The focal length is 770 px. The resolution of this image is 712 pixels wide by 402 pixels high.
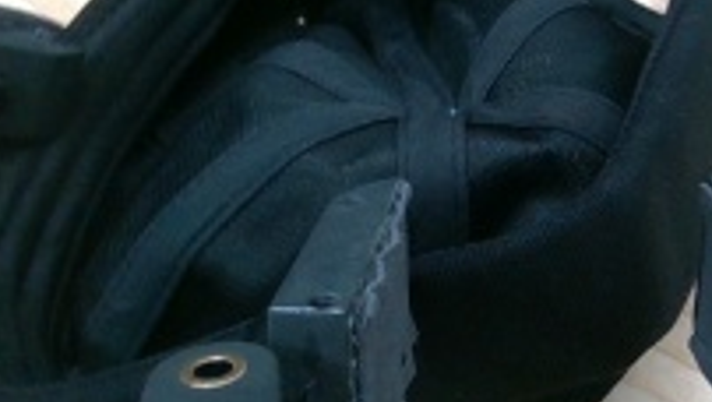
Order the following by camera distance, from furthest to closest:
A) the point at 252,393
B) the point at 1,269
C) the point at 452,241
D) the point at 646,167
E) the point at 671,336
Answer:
the point at 1,269, the point at 671,336, the point at 452,241, the point at 646,167, the point at 252,393

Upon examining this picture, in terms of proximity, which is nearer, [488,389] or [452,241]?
[488,389]

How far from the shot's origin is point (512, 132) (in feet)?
0.478

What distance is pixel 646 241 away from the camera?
11.1 cm

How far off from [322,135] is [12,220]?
0.260ft

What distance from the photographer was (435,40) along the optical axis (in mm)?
205

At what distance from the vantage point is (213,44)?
0.221 m

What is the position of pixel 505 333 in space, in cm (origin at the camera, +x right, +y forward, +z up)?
(2.0, 10.2, -1.8)

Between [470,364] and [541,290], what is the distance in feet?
0.053

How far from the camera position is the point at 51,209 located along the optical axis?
0.625 ft

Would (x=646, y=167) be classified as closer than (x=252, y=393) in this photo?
No

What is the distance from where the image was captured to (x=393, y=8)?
0.717 ft

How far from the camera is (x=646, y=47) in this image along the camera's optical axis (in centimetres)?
17.0

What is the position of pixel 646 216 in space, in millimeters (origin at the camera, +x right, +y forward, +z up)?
(44, 110, -2)

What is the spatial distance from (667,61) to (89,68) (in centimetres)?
13.6

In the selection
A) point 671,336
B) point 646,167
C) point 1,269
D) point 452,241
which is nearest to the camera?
point 646,167

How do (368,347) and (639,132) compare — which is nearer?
(368,347)

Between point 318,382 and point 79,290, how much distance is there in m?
0.128

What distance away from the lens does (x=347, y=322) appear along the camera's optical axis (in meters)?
0.074

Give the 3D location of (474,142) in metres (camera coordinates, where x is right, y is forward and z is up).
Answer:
(0.023, 0.143, 0.011)

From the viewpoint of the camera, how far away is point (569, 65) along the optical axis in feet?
0.542

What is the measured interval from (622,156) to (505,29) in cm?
7.4

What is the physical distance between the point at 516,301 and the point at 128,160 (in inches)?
5.08
